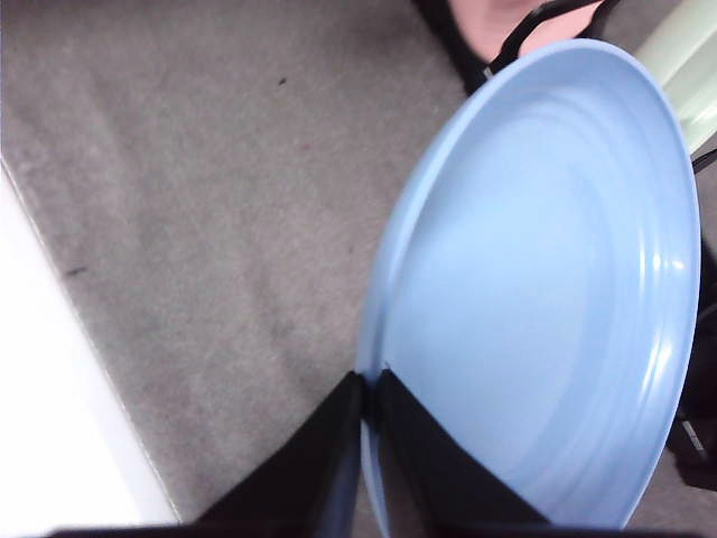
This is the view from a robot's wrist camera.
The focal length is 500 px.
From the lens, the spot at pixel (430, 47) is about 0.355 meters away.
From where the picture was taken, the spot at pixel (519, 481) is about 0.183 meters away.
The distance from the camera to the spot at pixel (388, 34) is 0.345 meters.
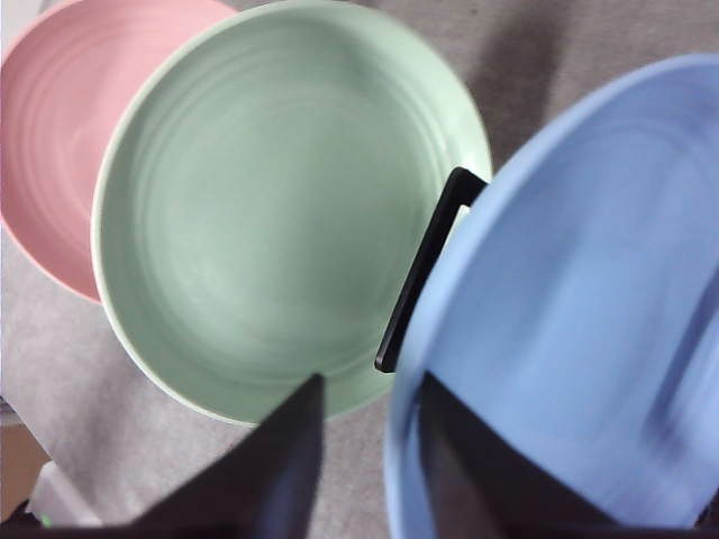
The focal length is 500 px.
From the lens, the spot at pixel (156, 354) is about 0.221 meters away.
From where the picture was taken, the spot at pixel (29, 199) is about 0.306 meters away.
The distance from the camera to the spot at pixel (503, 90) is 0.307 meters.
